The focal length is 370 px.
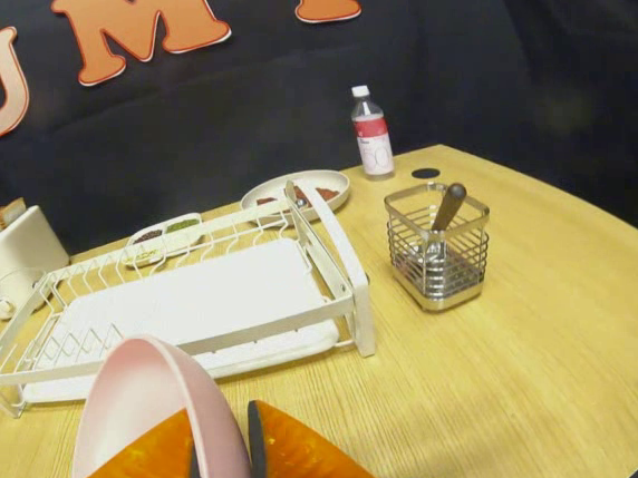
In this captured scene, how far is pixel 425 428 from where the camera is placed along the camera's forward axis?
21.4 centimetres

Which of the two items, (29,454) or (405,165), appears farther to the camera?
(405,165)

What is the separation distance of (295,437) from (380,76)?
80.4 centimetres

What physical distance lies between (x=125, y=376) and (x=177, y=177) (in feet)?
2.123

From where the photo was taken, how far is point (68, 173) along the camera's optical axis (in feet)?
2.209

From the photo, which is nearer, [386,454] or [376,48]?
[386,454]

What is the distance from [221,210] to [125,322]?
426mm

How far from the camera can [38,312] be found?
454 millimetres

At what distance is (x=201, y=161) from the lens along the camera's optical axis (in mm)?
735

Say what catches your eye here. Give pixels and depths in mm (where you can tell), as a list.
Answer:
- white dish rack [192, 301]: 410 mm
- pink plate [153, 397]: 172 mm
- wire basket [437, 253]
- bench [504, 397]: 220 mm

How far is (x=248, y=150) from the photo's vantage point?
0.746 meters

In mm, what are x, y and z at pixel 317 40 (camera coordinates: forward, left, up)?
(669, -27, 477)

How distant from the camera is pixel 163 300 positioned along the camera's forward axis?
42.2 centimetres

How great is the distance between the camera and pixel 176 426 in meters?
0.108

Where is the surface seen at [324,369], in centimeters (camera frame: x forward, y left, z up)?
(29.3, -0.9, -12.5)

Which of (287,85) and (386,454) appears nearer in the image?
(386,454)

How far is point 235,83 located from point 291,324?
62.0 centimetres

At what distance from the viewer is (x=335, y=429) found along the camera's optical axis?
22.8cm
